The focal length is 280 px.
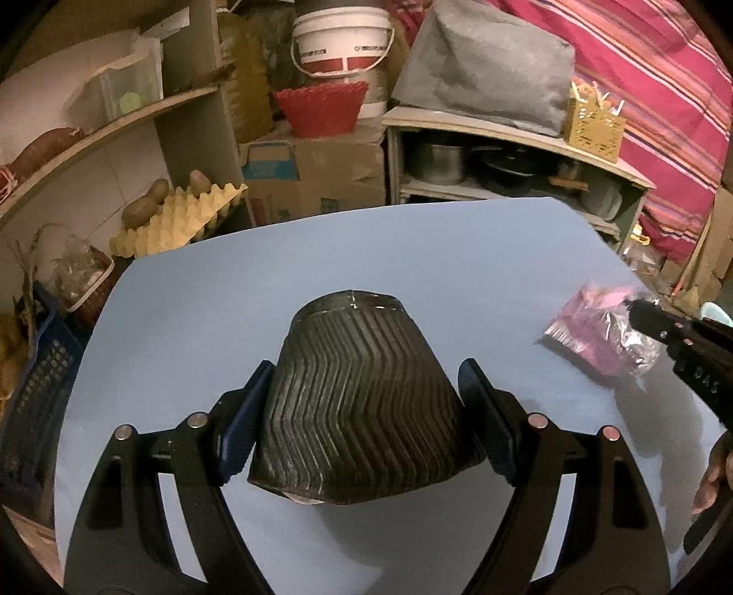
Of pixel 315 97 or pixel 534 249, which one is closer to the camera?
pixel 534 249

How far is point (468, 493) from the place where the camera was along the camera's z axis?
13.3 centimetres

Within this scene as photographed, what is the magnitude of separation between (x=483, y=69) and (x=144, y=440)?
82.0cm

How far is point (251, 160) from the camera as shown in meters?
0.59

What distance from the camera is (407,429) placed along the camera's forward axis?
0.08m

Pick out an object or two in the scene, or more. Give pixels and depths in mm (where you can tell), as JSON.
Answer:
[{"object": "blue table", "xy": [320, 256], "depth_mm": 294}, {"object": "yellow egg tray", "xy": [174, 214], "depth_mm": 525}, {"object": "striped cloth", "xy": [664, 92]}, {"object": "white bucket", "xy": [344, 41]}, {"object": "black ribbed paper cup", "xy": [361, 403], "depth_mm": 84}, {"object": "red basket", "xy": [320, 107], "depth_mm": 527}]

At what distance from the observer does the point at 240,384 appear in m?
0.20

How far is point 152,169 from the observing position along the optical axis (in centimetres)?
55.3

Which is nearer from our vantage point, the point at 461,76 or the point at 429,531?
the point at 429,531

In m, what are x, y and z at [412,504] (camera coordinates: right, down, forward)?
(0.027, 0.126, 0.132)

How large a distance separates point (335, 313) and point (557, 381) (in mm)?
190

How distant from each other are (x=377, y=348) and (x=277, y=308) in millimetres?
175

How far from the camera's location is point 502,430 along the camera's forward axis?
0.07m

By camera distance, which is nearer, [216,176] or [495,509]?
[495,509]

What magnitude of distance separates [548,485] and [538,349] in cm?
18.4

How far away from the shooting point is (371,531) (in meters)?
0.12

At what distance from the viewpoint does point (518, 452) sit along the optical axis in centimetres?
6.2

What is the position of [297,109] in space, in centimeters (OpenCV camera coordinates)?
(-15.7, -41.3, 53.2)
